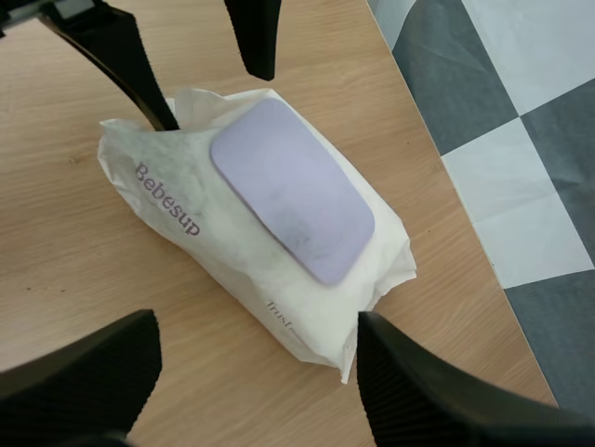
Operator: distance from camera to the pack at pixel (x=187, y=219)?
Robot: approx. 20.0 centimeters
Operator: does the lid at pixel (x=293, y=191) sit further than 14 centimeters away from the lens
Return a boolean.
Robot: true
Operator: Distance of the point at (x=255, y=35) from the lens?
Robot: approx. 21.2 centimeters
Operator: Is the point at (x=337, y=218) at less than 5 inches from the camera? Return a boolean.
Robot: false
